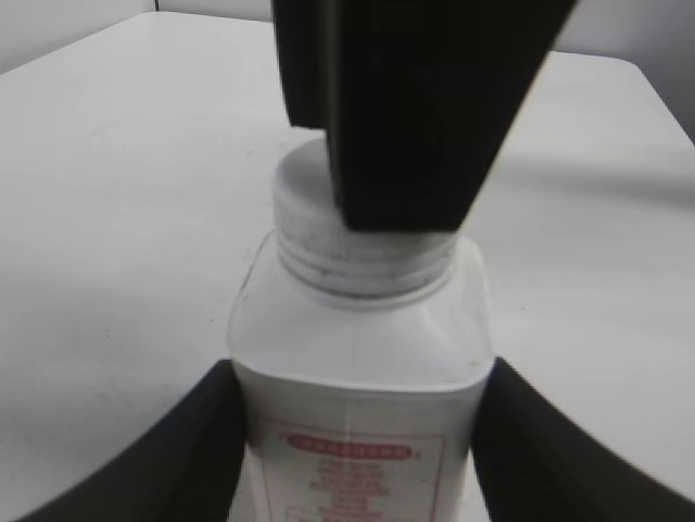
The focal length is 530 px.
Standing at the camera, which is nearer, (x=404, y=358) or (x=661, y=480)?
(x=404, y=358)

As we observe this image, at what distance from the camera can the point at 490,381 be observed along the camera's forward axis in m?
0.106

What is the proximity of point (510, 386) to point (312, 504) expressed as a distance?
0.177 ft

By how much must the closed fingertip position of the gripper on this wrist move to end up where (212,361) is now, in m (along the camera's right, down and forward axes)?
(-0.060, 0.014, 0.105)

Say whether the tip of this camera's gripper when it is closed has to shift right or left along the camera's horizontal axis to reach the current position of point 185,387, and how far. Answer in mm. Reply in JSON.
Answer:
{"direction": "left", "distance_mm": 68}

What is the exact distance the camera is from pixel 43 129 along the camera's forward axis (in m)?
0.392

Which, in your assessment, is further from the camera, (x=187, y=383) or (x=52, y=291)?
(x=52, y=291)

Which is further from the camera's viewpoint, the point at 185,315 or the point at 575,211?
the point at 575,211

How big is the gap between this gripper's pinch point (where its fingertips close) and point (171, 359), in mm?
131

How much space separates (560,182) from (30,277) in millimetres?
321

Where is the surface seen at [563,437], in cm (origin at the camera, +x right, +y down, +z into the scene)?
(3.4, 3.1, 8.6)

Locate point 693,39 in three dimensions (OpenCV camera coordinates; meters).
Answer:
(0.368, -0.217, 0.573)

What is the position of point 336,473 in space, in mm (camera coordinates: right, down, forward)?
(-2, 49, 114)

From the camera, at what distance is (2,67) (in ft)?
1.695

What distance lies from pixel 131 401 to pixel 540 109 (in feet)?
1.318

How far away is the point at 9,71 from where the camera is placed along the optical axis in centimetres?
48.3

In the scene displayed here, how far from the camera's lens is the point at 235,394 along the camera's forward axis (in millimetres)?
107

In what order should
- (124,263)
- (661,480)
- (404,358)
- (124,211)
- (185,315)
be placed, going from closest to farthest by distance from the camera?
(404,358), (661,480), (185,315), (124,263), (124,211)

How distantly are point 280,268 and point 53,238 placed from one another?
0.754ft

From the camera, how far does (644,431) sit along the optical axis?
20.6 cm

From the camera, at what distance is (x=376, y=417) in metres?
0.103

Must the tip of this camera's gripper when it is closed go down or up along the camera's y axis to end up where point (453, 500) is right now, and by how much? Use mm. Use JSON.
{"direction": "down", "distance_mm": 26}

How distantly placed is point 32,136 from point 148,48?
208 millimetres

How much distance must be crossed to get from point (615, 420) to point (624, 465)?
0.490 feet

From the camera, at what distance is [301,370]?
0.334 feet

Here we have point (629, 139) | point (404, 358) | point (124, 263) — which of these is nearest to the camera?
point (404, 358)

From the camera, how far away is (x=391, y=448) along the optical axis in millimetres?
108
